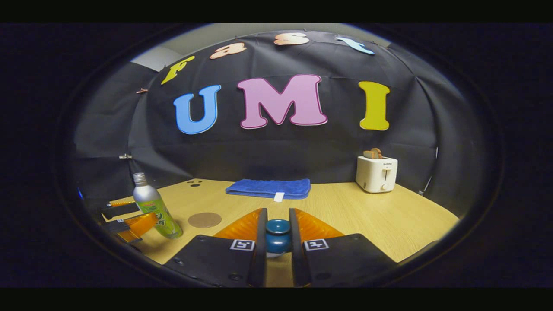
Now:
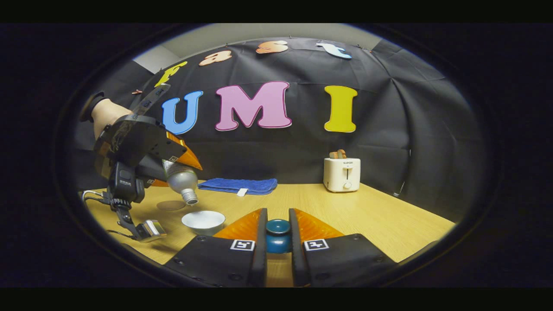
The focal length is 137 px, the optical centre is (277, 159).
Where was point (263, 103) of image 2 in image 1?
[294, 97]
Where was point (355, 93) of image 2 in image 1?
[387, 90]
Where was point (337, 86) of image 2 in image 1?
[370, 82]
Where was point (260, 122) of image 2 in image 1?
[292, 119]
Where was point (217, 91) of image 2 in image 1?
[239, 85]
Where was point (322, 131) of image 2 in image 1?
[357, 129]
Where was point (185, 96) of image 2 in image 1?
[201, 92]
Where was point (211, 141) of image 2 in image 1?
[236, 140]
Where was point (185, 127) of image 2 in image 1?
[203, 125]
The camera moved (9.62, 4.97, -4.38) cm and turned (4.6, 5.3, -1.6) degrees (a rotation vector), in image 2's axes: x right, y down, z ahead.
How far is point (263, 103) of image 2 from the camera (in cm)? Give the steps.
Match in image 1: (294, 97)
Lens distortion: too large to triangulate
Estimated depth: about 59.4 cm
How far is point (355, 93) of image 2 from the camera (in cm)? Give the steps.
Match in image 1: (387, 90)
Lens distortion: too large to triangulate
Estimated depth: about 52.4 cm
